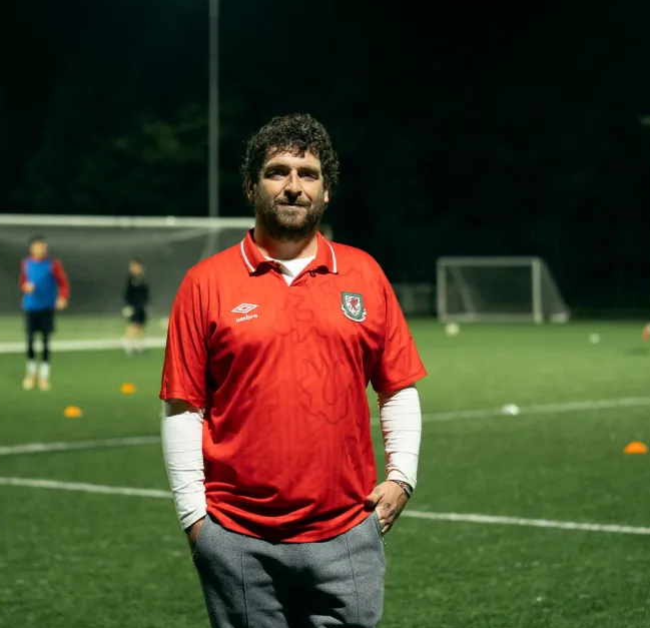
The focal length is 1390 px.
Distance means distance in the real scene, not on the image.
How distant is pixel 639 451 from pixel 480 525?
12.4ft

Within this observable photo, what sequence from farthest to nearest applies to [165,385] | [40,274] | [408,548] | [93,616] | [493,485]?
[40,274] → [493,485] → [408,548] → [93,616] → [165,385]

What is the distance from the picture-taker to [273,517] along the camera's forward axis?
11.6ft

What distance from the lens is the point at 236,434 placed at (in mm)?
3552

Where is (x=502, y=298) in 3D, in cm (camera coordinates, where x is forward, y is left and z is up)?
(4926, -625, 53)

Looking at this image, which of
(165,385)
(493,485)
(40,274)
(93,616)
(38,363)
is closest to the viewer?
(165,385)

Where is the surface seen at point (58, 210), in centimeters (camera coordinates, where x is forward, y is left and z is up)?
(6507, 1245, 482)

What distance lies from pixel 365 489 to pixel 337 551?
0.19 m

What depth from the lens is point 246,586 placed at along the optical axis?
3.58 m

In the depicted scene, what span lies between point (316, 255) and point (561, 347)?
1041 inches

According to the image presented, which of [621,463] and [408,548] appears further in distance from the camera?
[621,463]

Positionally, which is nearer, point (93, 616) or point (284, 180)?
point (284, 180)

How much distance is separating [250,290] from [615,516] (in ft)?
19.4

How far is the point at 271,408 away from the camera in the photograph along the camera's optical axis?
3515 mm

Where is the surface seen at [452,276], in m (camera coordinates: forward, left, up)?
(49.50, -4.51, 1.31)

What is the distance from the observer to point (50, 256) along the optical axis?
1406 inches

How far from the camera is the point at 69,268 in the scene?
118ft

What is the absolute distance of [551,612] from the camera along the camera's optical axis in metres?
6.45

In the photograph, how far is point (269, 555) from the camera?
11.6ft

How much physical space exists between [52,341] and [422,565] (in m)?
24.8

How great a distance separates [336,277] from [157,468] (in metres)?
7.79

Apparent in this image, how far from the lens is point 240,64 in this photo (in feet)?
216

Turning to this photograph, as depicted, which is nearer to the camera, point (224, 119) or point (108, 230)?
point (108, 230)
